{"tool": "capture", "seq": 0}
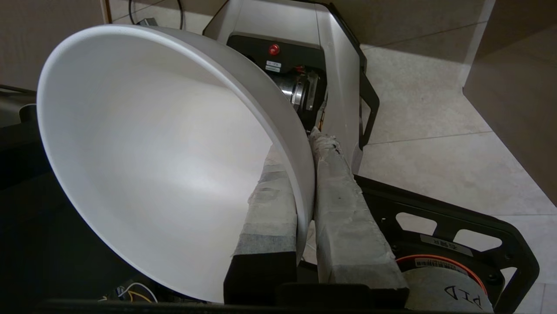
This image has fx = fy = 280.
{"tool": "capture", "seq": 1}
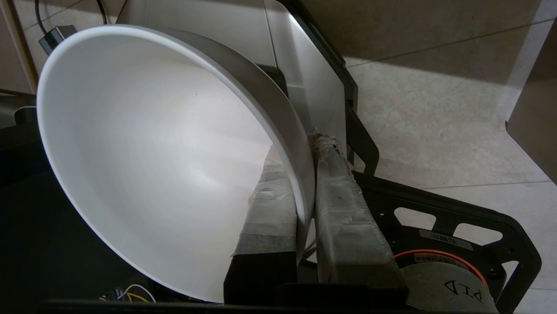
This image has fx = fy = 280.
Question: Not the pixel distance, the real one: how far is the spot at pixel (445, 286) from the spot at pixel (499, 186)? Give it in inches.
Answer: 22.2

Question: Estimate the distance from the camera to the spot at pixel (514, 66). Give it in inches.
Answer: 20.4

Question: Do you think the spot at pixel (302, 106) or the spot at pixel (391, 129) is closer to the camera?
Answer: spot at pixel (302, 106)

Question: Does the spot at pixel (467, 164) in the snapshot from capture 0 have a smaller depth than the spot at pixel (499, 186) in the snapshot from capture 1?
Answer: nope

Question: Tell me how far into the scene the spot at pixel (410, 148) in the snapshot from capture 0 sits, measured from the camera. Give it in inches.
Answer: 38.1

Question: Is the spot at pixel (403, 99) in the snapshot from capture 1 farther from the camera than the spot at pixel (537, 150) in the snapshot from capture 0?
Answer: yep

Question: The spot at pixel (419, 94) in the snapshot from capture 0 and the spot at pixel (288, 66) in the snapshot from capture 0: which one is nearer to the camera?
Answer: spot at pixel (288, 66) in the snapshot from capture 0

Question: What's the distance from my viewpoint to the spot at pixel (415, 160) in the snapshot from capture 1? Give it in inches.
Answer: 25.9

